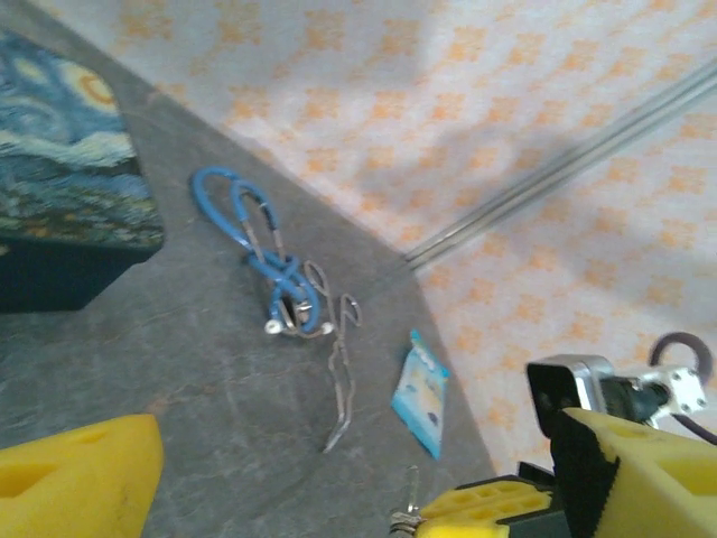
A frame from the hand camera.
<question>What's the depth to the surface at (623, 172), in centimeters?</question>
<answer>74.5 cm</answer>
<question>camera to the surface at (487, 371) distance pls
Give it in centimeters.</question>
<answer>77.8 cm</answer>
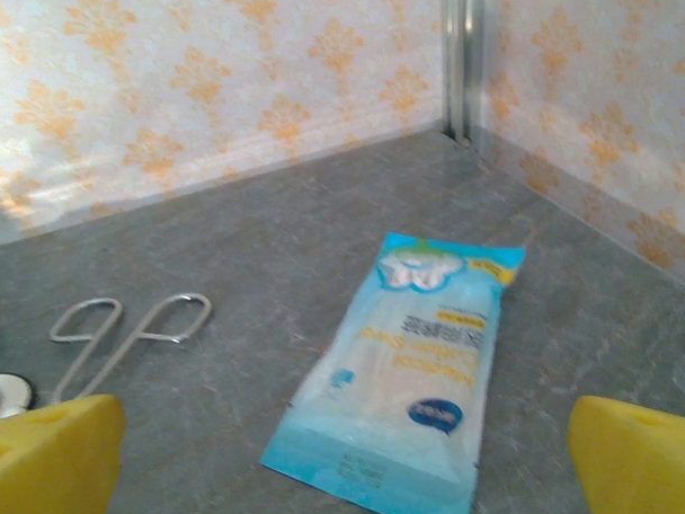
<question>What's the depth to the surface at (390, 90), in centimeters?</question>
<answer>50.0 cm</answer>
<question>camera to the surface at (95, 382) distance pls
Give it in centimeters.</question>
<answer>25.1 cm</answer>
